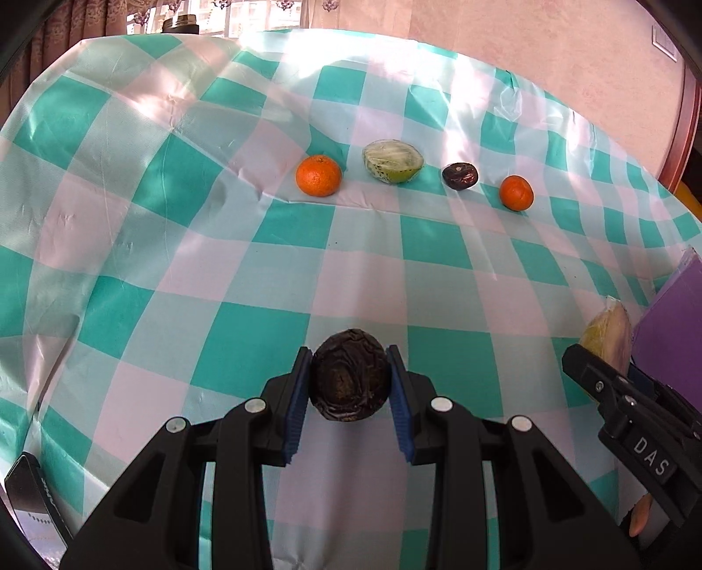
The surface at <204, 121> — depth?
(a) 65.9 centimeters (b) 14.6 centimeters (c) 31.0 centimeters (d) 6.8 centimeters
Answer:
(b)
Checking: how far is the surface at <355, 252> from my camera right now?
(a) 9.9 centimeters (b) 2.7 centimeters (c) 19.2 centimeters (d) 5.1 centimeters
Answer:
(c)
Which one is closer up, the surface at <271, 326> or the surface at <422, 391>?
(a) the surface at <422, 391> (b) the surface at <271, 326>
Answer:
(a)
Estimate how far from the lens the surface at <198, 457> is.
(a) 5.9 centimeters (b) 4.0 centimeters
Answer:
(a)
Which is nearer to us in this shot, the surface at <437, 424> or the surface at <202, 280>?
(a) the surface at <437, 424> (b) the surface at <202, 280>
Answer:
(a)
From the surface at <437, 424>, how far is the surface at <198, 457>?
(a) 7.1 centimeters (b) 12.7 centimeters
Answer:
(a)
